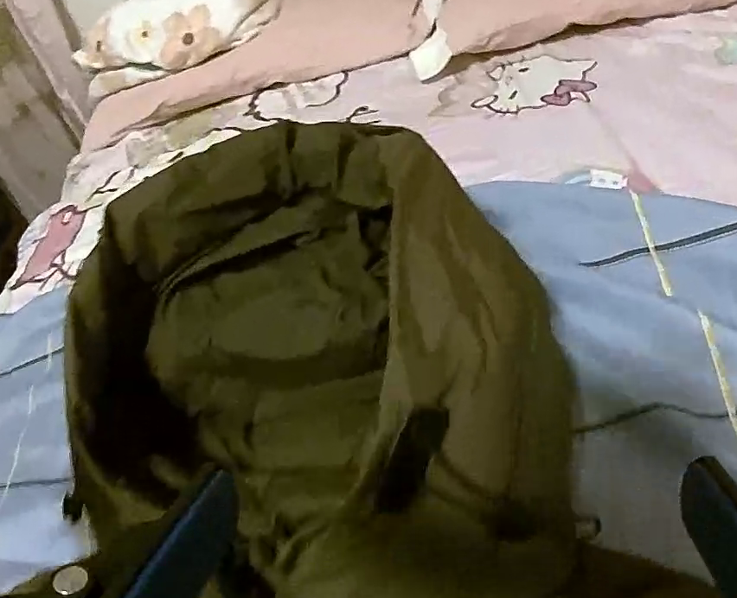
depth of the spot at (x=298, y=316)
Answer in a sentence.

That's 31.6 centimeters.

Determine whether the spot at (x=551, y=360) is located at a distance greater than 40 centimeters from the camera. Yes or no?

no

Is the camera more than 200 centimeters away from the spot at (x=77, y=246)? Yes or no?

no

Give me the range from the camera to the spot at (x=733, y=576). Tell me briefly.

About 7.0 centimeters.

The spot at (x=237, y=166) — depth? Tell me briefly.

About 33.6 centimeters from the camera.

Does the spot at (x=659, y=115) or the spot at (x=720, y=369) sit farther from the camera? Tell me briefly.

The spot at (x=659, y=115).

